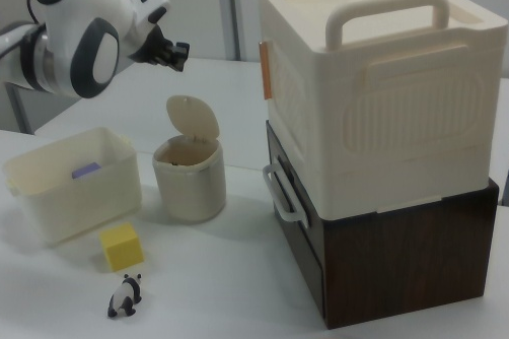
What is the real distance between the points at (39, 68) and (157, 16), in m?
0.205
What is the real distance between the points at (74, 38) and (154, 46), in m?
0.192
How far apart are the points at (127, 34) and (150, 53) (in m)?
0.086
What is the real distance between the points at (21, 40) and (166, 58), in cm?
28.1
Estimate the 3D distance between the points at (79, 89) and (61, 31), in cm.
8.2
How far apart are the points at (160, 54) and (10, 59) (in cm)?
26.8
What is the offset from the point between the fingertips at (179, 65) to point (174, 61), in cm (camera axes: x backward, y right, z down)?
4.8, -0.6, 0.3
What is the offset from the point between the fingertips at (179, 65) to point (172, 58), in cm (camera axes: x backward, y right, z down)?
5.2, -1.0, -0.2
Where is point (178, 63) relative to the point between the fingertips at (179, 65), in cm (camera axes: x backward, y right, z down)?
5.9, 0.2, 0.9
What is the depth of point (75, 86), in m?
0.866
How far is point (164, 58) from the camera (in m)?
1.073
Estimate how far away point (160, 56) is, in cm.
105.8
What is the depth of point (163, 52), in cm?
104.7
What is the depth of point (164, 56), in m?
1.071
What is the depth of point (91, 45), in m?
0.853
